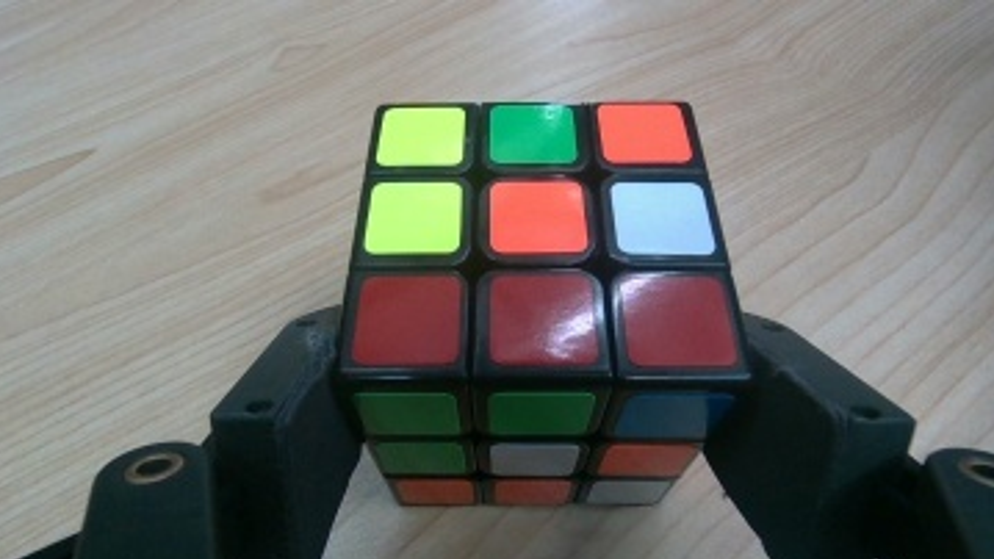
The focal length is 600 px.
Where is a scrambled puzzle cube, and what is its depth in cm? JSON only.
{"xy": [544, 372], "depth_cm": 7.2}
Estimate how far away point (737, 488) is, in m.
0.082
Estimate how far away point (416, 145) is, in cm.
9.0
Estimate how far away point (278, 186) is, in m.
0.176
